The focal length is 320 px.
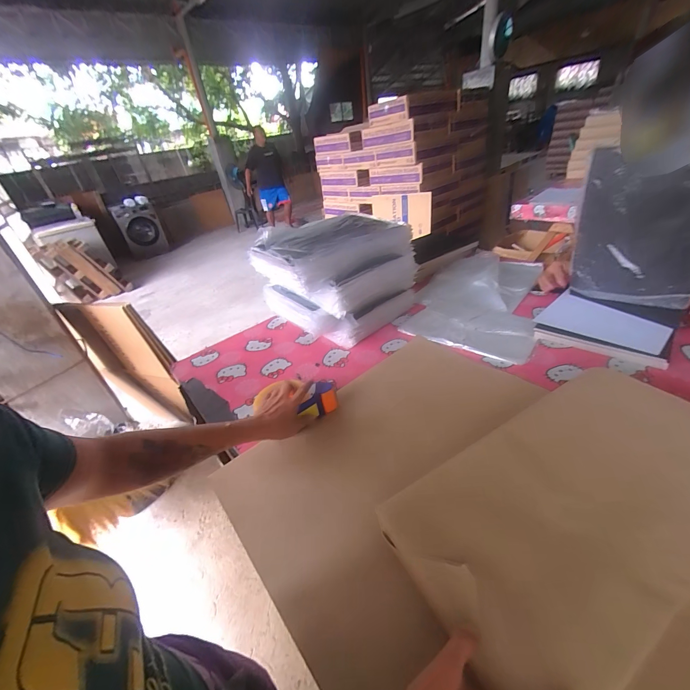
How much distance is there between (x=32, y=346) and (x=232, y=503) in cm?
134.0

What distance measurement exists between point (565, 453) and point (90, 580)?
54.5 centimetres

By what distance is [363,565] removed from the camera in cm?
45.2

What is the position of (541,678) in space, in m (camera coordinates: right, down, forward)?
(0.183, 0.311, 0.297)

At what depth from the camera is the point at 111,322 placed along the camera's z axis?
1435mm

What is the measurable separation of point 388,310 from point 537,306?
461 millimetres

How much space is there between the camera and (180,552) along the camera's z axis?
4.600 ft

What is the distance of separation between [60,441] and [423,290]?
104.8 centimetres

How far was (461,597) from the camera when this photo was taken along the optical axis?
35.4cm

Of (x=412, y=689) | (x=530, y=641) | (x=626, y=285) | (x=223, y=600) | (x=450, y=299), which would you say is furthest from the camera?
(x=223, y=600)

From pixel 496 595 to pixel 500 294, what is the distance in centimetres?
93.3

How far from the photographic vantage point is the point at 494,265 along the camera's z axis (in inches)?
46.33

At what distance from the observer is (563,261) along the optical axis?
944 mm

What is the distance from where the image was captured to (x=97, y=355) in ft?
5.645

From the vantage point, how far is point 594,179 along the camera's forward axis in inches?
30.26

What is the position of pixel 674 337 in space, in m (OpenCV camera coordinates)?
(0.782, -0.017, 0.758)

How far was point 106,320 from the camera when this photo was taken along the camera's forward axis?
1.444m

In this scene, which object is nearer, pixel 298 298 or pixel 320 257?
pixel 320 257

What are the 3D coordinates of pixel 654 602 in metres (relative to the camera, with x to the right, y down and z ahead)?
(0.318, 0.264, 0.327)

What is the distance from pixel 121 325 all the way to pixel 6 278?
39.8cm

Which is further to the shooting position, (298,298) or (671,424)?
(298,298)

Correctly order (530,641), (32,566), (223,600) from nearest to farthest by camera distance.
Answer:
(32,566)
(530,641)
(223,600)

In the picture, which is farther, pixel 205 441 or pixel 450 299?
pixel 450 299
